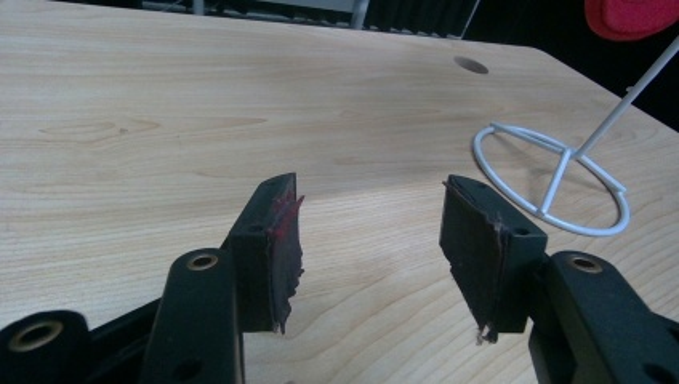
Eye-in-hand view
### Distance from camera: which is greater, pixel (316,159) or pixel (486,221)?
That would be pixel (316,159).

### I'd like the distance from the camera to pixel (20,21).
Its depth is about 27.3cm.

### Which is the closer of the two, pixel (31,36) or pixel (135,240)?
It's pixel (135,240).

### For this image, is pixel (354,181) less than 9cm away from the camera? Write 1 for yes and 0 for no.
0

